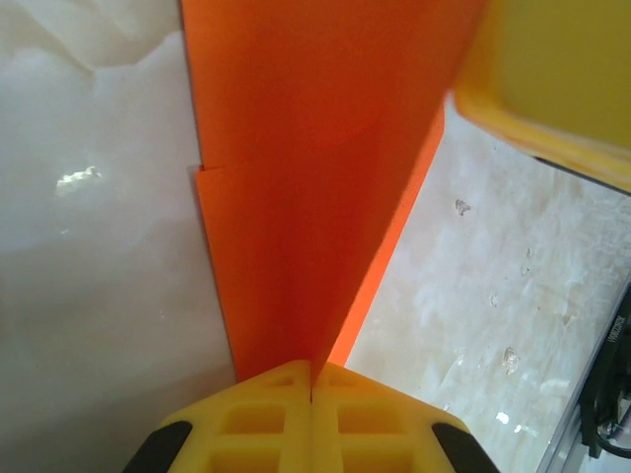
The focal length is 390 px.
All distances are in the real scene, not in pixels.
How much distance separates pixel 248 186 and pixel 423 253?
3.01 inches

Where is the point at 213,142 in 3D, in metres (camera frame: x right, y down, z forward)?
(-0.019, -0.020, 0.079)

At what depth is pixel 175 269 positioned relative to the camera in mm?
76

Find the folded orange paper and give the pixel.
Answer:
(306, 197)

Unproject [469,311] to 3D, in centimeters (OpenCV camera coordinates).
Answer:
(6.8, 3.1, 16.4)

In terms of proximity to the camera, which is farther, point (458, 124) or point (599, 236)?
point (599, 236)

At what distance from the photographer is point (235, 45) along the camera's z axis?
3.06 inches

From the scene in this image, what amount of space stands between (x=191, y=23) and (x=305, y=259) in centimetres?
5.4

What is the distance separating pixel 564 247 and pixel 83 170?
27.2cm

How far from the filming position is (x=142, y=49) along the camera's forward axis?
6.9cm

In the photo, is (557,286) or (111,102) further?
(557,286)

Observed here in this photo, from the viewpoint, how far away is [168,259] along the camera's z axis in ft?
0.247

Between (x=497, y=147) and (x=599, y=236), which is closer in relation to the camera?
(x=497, y=147)

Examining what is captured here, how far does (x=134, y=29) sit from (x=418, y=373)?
133mm

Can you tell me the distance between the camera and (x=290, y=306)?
3.62 inches

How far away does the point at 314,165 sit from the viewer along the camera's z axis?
88 mm

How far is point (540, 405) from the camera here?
0.788 feet

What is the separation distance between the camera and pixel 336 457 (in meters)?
0.054
